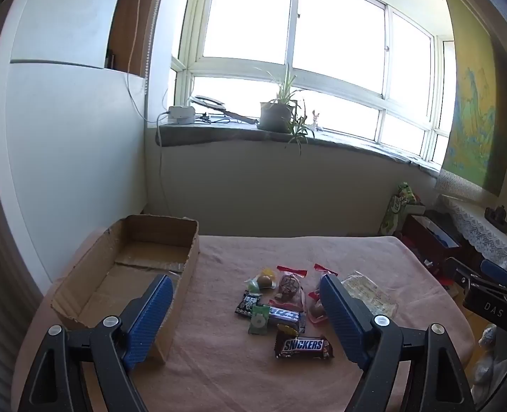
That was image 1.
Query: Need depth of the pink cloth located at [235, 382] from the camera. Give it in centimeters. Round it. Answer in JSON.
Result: {"value_cm": 19}
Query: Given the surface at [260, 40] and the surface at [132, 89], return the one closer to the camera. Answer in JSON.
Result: {"value": "surface at [132, 89]"}
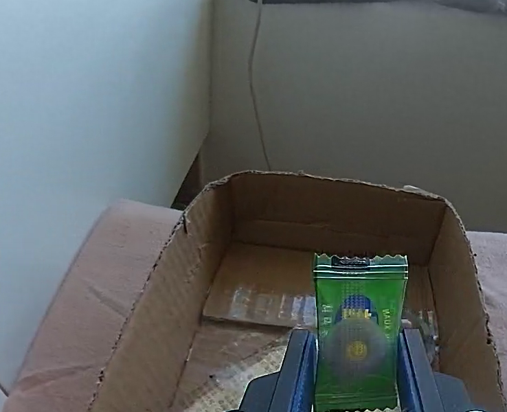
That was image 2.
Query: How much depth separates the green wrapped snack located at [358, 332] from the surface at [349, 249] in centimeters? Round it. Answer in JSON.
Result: {"value_cm": 20}
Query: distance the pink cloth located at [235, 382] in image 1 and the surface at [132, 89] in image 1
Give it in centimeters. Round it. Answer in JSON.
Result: {"value_cm": 79}
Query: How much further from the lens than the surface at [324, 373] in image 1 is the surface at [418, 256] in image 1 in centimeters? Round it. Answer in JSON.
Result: {"value_cm": 58}
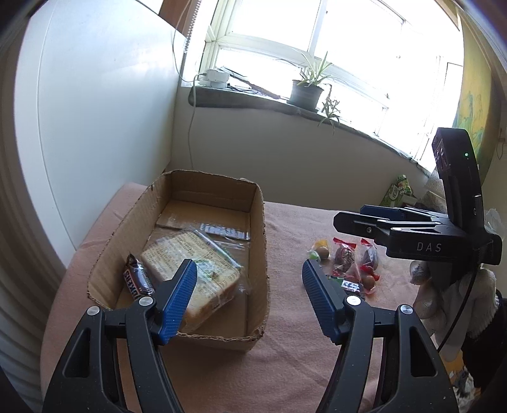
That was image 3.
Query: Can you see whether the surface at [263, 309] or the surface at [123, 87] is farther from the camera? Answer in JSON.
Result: {"value": "surface at [123, 87]"}
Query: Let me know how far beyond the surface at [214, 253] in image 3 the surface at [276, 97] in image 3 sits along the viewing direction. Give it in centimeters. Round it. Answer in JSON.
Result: {"value_cm": 75}
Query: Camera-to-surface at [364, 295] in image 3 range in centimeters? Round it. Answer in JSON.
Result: {"value_cm": 25}
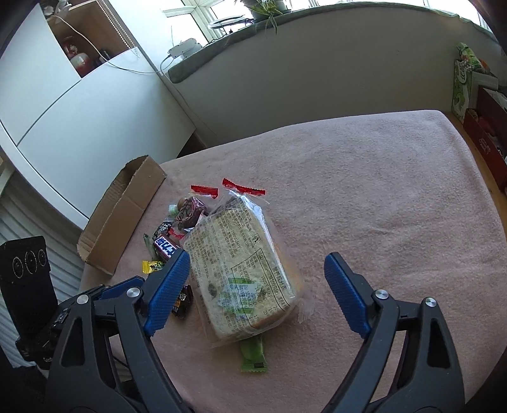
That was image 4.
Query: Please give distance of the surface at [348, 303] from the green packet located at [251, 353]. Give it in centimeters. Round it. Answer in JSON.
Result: {"value_cm": 11}
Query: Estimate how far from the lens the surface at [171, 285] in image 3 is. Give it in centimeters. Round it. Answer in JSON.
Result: {"value_cm": 9}
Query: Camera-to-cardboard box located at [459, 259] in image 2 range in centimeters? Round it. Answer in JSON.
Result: {"value_cm": 23}
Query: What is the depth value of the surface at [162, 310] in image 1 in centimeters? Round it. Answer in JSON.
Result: {"value_cm": 9}
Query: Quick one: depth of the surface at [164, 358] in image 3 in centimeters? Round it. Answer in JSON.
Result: {"value_cm": 14}
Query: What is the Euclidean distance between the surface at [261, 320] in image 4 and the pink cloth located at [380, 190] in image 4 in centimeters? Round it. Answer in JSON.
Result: {"value_cm": 17}
